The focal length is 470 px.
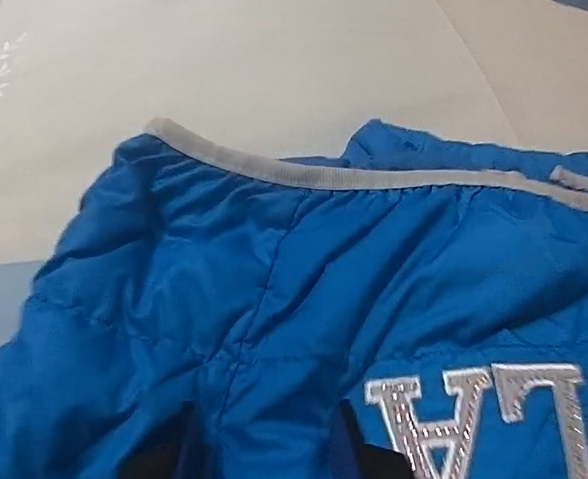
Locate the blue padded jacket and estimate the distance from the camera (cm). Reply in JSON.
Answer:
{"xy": [340, 324], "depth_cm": 13.3}

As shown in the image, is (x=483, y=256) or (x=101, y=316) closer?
(x=101, y=316)

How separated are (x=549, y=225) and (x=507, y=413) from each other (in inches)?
3.27

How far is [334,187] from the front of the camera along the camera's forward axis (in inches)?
6.55

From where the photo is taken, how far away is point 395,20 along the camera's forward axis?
329mm

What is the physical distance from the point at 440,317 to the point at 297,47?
219 mm

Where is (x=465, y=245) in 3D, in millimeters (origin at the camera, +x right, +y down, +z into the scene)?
(58, 1, 152)

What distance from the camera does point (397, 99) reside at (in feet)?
0.877

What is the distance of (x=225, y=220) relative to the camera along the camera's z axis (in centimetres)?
15.5

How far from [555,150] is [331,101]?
146 mm

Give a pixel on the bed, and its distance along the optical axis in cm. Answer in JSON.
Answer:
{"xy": [188, 42], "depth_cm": 28.8}

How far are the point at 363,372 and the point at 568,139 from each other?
0.244 metres

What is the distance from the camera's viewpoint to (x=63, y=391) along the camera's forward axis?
108 mm

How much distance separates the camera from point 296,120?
0.247 m

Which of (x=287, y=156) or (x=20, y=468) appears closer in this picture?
(x=20, y=468)

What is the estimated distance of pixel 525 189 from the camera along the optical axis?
0.580 feet

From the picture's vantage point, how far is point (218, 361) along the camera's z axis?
126 mm

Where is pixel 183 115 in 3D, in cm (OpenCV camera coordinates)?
(-5.9, -6.8, 24.5)

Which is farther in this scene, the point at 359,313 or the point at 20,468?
the point at 359,313
